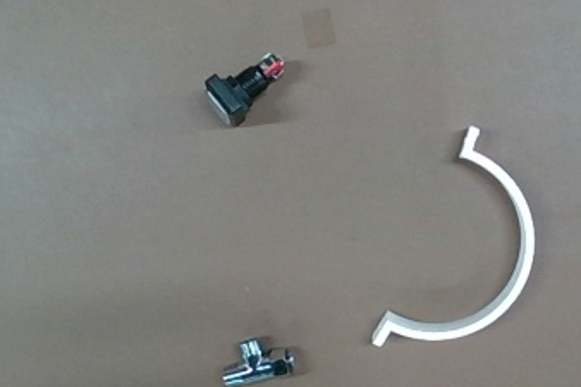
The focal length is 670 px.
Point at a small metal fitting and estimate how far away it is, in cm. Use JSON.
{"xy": [258, 365], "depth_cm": 55.9}
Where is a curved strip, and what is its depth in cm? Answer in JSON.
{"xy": [392, 322], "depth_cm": 54.3}
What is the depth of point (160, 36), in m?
0.541
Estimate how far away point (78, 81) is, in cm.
54.8
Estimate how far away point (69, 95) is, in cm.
55.0
